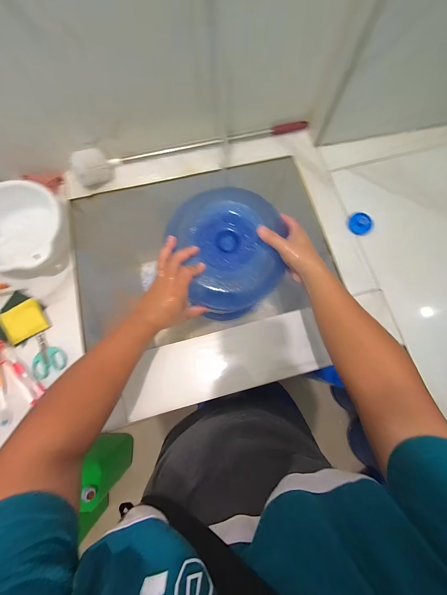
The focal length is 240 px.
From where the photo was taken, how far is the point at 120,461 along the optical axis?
110.3cm

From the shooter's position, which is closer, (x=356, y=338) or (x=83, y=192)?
(x=356, y=338)

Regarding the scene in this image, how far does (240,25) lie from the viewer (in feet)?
1.559

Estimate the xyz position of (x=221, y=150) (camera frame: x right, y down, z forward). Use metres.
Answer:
(-0.004, -0.387, 0.621)

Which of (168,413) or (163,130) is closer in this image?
(163,130)

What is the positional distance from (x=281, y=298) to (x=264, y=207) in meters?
0.531

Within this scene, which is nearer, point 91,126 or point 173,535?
point 173,535

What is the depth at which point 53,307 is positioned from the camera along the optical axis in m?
0.514

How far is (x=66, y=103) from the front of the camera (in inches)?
18.90

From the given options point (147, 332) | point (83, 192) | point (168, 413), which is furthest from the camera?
point (168, 413)

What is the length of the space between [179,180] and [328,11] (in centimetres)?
42.4

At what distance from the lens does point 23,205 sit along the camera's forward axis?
523 millimetres

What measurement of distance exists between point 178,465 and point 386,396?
292 millimetres

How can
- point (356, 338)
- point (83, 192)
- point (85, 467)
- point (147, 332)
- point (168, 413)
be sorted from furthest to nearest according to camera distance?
point (168, 413) > point (85, 467) > point (83, 192) > point (147, 332) > point (356, 338)

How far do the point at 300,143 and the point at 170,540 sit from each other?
787 millimetres

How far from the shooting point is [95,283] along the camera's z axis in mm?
551

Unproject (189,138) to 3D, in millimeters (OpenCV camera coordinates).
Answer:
(-85, -403, 597)

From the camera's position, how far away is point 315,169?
606 millimetres

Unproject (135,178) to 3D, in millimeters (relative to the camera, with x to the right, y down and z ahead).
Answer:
(-229, -310, 614)

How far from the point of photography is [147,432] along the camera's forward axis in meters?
1.230

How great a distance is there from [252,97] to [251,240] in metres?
0.362

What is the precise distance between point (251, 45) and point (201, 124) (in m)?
0.175

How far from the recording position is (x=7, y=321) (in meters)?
0.485
